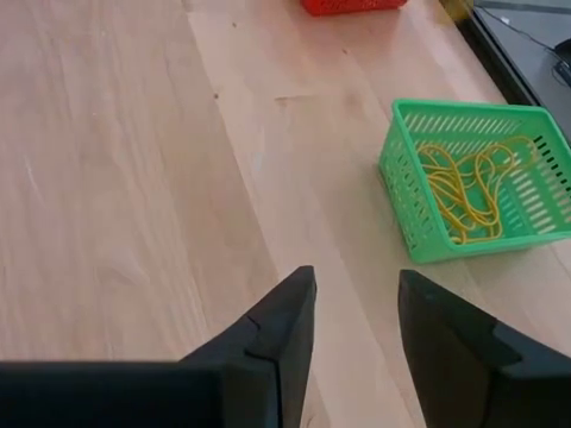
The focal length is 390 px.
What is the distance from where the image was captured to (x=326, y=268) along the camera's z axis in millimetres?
250

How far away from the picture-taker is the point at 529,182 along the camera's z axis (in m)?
0.305

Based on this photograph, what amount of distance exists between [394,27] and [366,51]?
0.199ft

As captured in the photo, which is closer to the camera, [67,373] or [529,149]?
[67,373]

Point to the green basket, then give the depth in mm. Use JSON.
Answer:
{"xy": [488, 177], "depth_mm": 319}

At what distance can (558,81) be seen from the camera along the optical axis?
2.151 m

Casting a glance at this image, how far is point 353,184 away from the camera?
0.940 ft

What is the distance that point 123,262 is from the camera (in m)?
0.224

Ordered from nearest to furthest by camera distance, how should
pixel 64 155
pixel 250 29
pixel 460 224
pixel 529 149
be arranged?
pixel 64 155
pixel 460 224
pixel 529 149
pixel 250 29

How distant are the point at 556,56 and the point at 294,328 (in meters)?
2.976

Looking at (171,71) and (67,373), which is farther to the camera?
(171,71)

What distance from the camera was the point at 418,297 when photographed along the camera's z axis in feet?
0.281

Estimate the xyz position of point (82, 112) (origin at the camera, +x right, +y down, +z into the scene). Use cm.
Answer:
(-13.0, -6.6, 26.2)

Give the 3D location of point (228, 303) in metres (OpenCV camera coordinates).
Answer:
(-0.032, 0.052, 0.225)

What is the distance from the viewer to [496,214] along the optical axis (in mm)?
296

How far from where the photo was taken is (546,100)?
6.689 feet

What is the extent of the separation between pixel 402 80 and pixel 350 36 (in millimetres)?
67

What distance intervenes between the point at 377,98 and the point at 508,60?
6.95 inches
